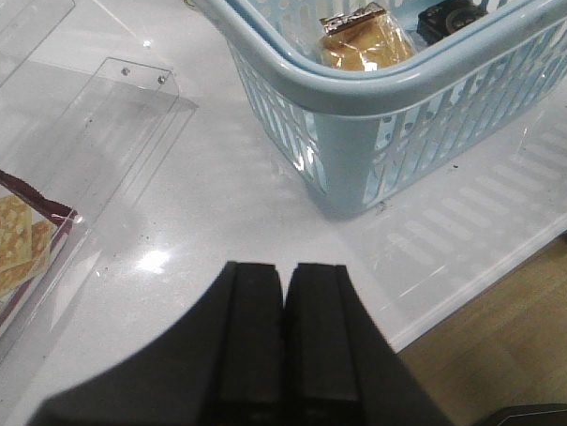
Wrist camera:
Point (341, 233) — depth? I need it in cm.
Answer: That's 38.4 cm.
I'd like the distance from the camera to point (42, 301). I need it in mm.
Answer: 382 mm from the camera.
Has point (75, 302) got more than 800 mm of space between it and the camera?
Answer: No
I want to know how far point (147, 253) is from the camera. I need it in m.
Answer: Maybe 0.394 m.
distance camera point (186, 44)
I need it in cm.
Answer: It's 52.6 cm away.
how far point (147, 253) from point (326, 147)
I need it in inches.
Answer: 7.4 in or so.
